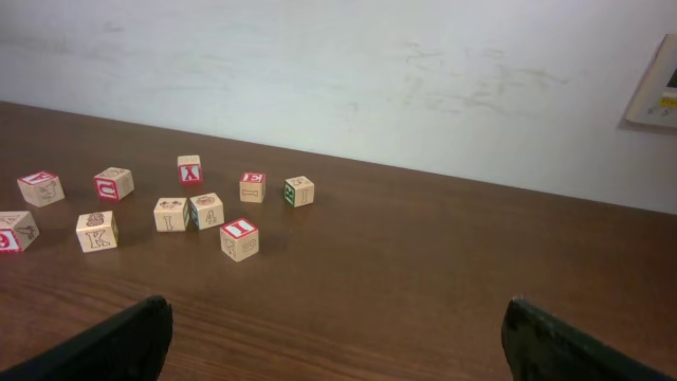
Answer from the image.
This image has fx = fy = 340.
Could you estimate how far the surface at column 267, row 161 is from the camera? approximately 23.4 in
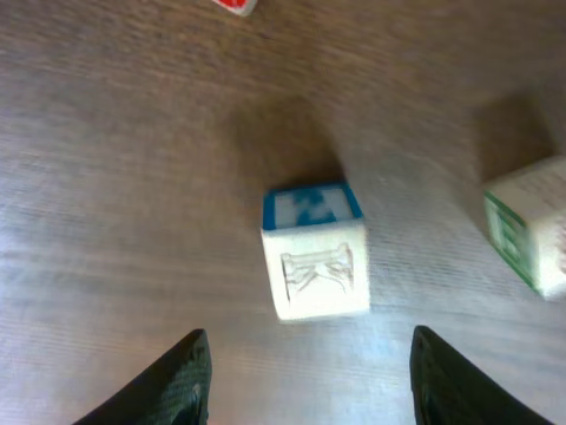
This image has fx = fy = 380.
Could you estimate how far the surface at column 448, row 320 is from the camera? approximately 6.5 in
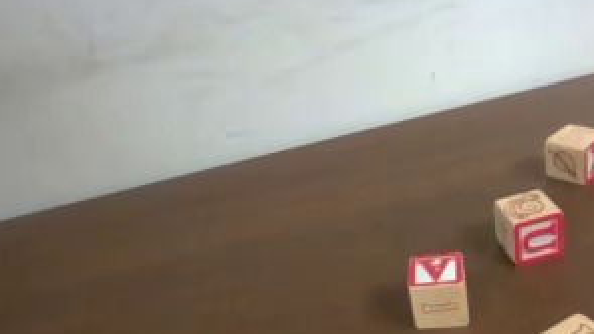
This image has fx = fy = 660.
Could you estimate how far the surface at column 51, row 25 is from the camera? approximately 22.9 in
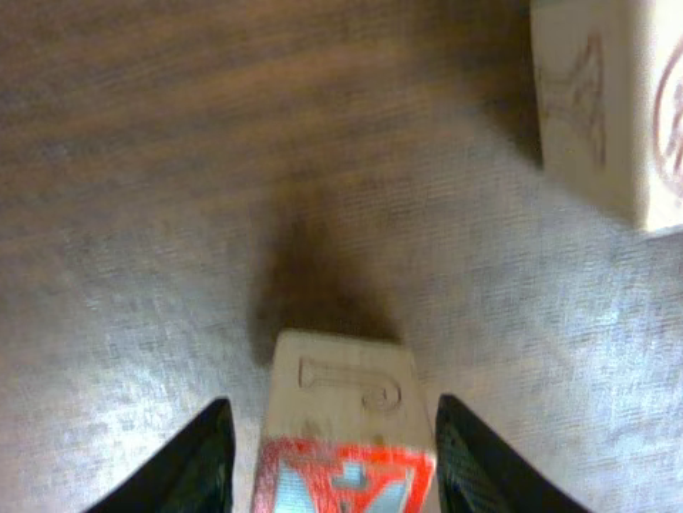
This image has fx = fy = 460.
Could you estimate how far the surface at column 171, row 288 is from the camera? approximately 3.9 in
